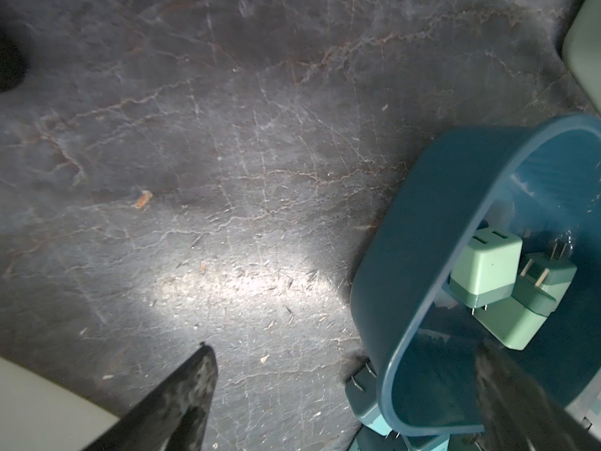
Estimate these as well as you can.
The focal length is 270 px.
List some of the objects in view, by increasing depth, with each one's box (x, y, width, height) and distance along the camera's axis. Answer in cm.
- green plug adapter: [449, 227, 73, 87], 18.4 cm
- green plug adapter: [345, 362, 47, 74], 19.6 cm
- green plug adapter: [475, 263, 84, 87], 21.1 cm

